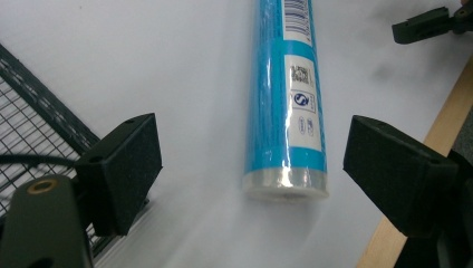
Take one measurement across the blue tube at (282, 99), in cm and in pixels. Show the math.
Physical size ≈ 5.1 cm
Endpoints: (253, 100), (321, 98)
Size in the image = sqrt((321 - 253)^2 + (100 - 98)^2) = 68 px
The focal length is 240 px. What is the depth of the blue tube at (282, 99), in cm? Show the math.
Depth = focal length * physical size / size in the image = 240 * 5.1 / 68 = 18.0 cm
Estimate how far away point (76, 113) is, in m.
0.218
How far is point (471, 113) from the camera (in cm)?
25.4
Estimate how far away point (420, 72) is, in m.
0.263
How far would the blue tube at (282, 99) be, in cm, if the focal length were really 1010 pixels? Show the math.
Depth = focal length * physical size / size in the image = 1010 * 5.1 / 68 = 75.8 cm
